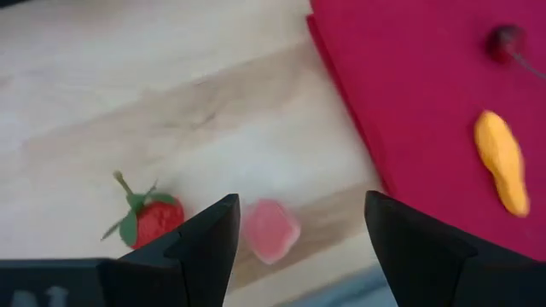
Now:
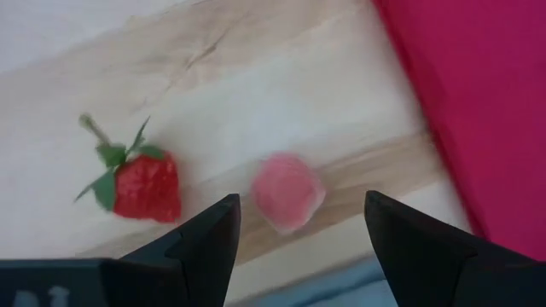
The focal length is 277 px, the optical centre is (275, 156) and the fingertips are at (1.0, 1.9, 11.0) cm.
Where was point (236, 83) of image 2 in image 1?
[231, 143]
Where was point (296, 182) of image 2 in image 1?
[277, 222]
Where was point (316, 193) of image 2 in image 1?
[293, 230]
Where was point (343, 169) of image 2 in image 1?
[313, 210]
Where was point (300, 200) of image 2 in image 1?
[281, 236]
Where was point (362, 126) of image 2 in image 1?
[327, 176]
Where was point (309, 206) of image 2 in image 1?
[288, 241]
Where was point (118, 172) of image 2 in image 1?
[139, 215]
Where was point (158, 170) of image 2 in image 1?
[170, 213]
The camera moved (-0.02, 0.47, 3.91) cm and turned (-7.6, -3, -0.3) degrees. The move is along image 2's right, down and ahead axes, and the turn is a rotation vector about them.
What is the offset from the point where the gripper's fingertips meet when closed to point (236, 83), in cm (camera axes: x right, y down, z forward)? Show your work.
Same point in image 1: (231, 143)
Lens distortion: small
Without the rotation = (231, 143) rotated by (7.6, 3, 0.3) degrees = (245, 106)
Parallax in y = 106 − 83 = 23 px
Pixels from centre = 106 − 156 = -50 px
Depth = (focal length × move down − pixels from centre × move ahead) / parallax = (277 × 0.47 − (-50) × 3.91) / 23 = (130.19 − (-195.5)) / 23 = 325.69 / 23 = 14.2 cm
Right of the camera = (x − centre x) × depth / focal length = (236 − 275) × 14.2 / 277 = -2.0 cm
Down from the camera = (y − centre y) × depth / focal length = (83 − 156) × 14.2 / 277 = -3.7 cm
Offset = (right, down, depth) − fingertips = (-2.0, -3.7, 14.2) − (1.0, 1.9, 11.0) = (-3.0, -5.6, 3.2) cm
Between the fingers? no
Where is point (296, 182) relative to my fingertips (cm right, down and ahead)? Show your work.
Same point in image 1: (277, 222)
Lens distortion: small
Without the rotation = (277, 222) rotated by (7.6, 3, 0.3) degrees = (291, 184)
Parallax in x = 291 − 296 = -5 px, too small to triangulate
Depth ≈ 12.8 cm
Right of the camera = (x − centre x) × depth / focal length = (296 − 275) × 12.8 / 277 = 1.0 cm
Down from the camera = (y − centre y) × depth / focal length = (182 − 156) × 12.8 / 277 = 1.2 cm
Offset = (right, down, depth) − fingertips = (1.0, 1.2, 12.8) − (1.0, 1.9, 11.0) = (0.0, -0.7, 1.8) cm
Between the fingers? no
